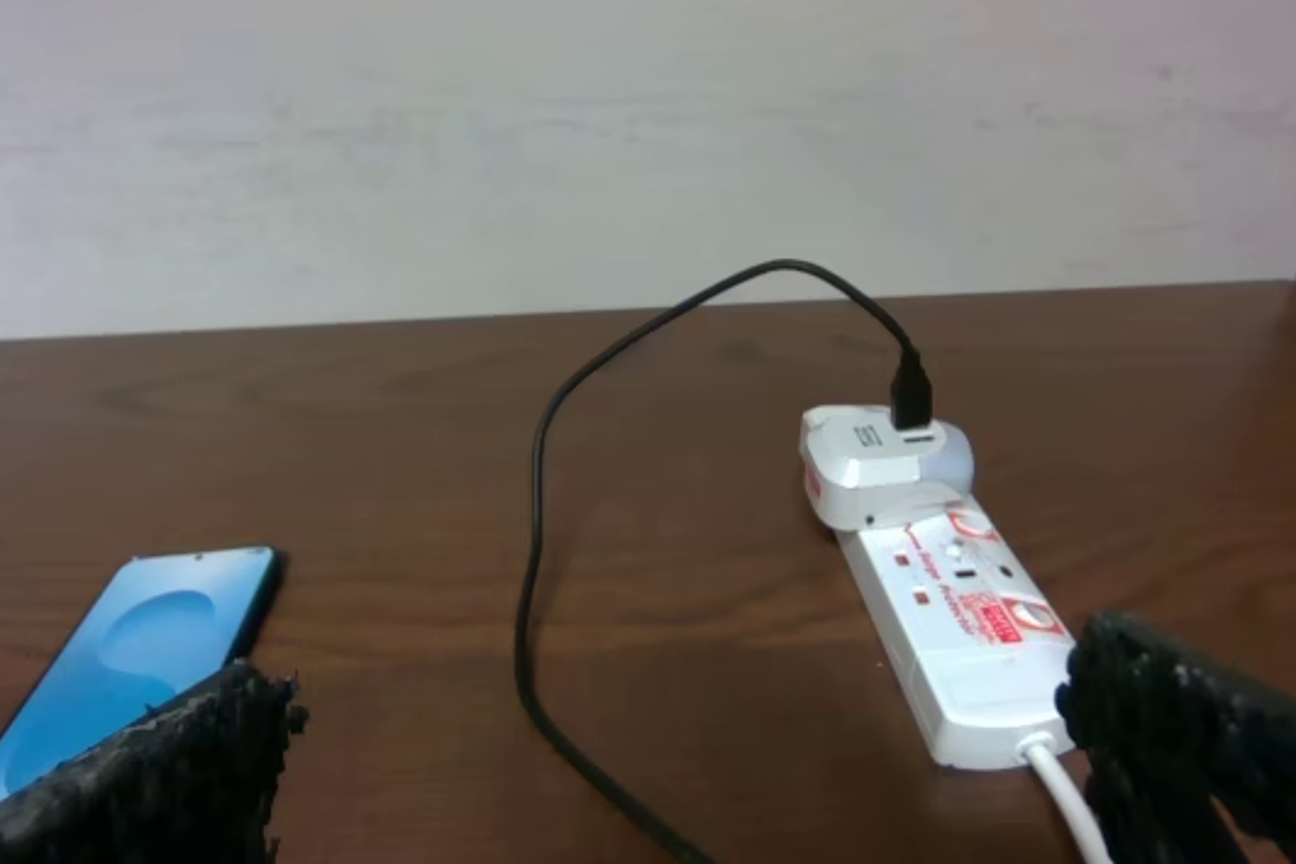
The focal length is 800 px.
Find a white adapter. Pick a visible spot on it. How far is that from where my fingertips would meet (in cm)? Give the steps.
Where the fingertips would meet: pixel (639, 711), depth ≈ 9.5 cm
White adapter: pixel (972, 630), depth ≈ 29.1 cm
Ahead = object depth − fingertip depth = 29.1 − 9.5 = 19.6 cm
Right of the fingertips ≈ 12.2 cm
Down from the fingertips ≈ 4.3 cm
Distance = √(ahead² + right² + down²) = √(19.6² + 12.2² + 4.3²) = 23.5 cm
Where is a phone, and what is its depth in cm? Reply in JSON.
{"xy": [174, 618], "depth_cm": 33.2}
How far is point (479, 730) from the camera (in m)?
0.289
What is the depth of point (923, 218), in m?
0.597
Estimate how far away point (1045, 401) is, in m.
0.486
